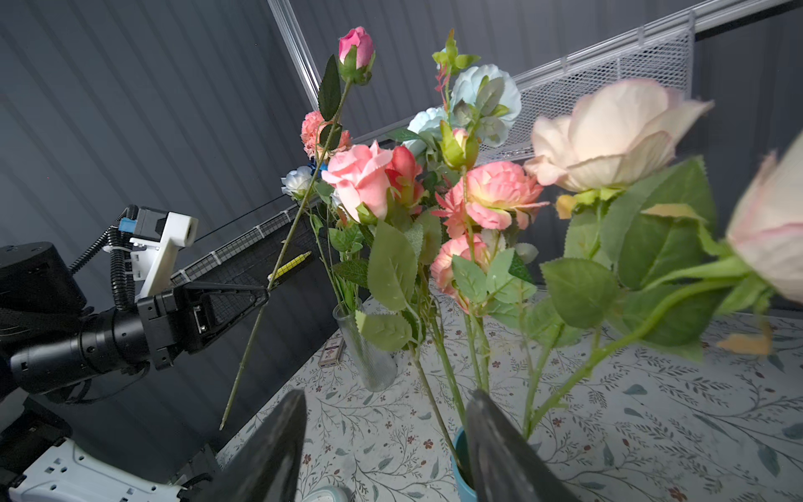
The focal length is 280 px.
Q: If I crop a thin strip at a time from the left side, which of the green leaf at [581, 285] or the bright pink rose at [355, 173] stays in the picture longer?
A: the green leaf
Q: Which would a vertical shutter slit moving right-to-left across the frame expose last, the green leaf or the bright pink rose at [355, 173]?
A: the bright pink rose
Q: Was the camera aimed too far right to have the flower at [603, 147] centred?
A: no
